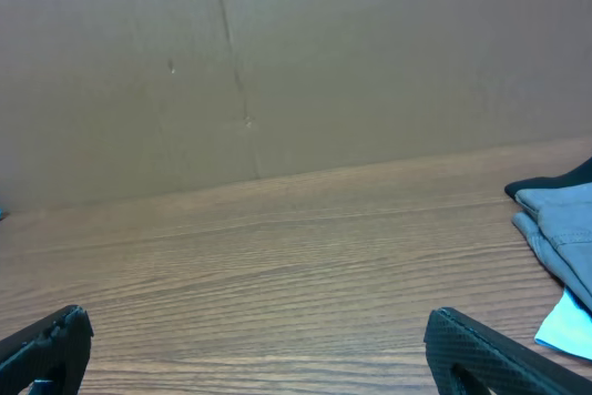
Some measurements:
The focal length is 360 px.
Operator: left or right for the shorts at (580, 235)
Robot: Right
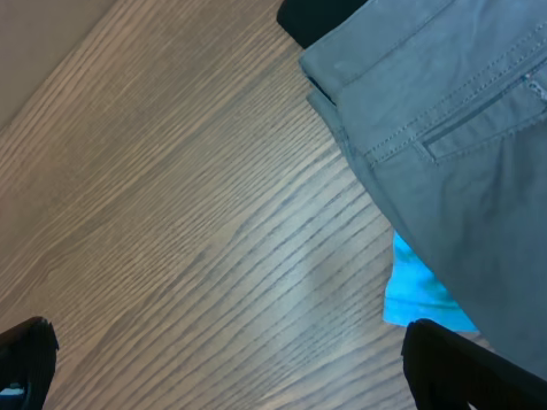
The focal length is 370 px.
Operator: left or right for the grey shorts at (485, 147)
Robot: Right
